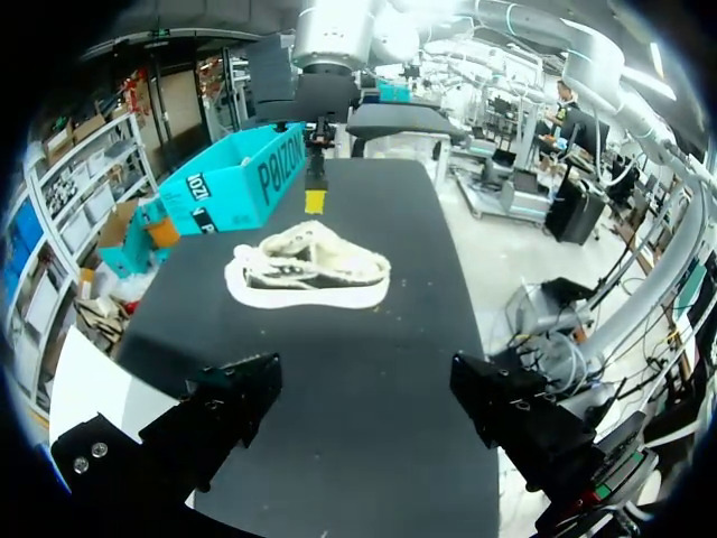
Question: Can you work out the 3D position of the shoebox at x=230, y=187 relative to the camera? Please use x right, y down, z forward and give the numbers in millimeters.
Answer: [-274, -179, 403]

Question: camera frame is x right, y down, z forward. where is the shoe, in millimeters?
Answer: [-75, -15, 294]

